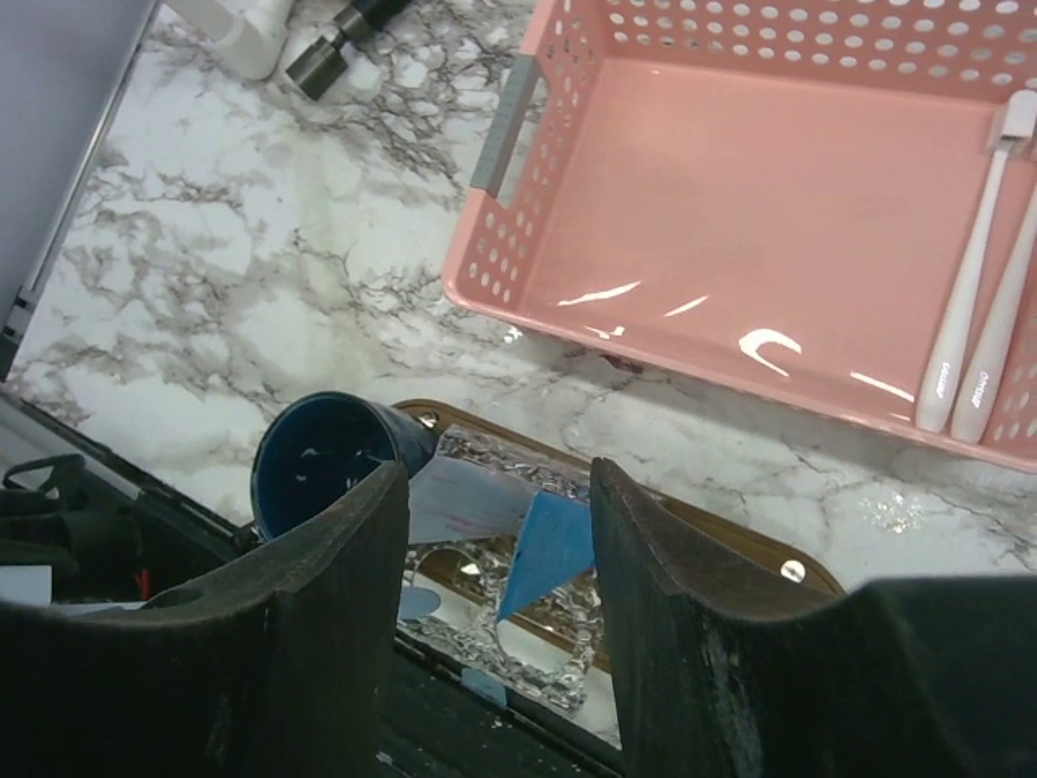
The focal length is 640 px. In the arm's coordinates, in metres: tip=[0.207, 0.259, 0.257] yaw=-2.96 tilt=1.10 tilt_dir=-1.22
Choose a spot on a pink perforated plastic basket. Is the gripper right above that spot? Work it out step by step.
Pink perforated plastic basket: at (739, 209)
Going straight down, the gripper lands at: (648, 505)
Gap right in the picture ≈ 0.065 m
Gap up in the picture ≈ 0.171 m
Picture right, in the arm's axes = (cos(yaw), sin(yaw)) = (cos(-2.96), sin(-2.96)) = (-0.984, -0.181)
Picture up, in the arm's axes = (-sin(yaw), cos(yaw)) = (0.181, -0.984)
Move = gap right × picture right + gap up × picture up = 0.065 × (-0.984, -0.181) + 0.171 × (0.181, -0.984) = (-0.033, -0.180) m
New position = tip + move = (0.207, 0.259) + (-0.033, -0.180) = (0.174, 0.079) m
Length of the move = √((-0.033)² + (-0.180)²) = 0.183 m
Lined up (within 0.02 m)? 0.183 ≥ 0.02, so no
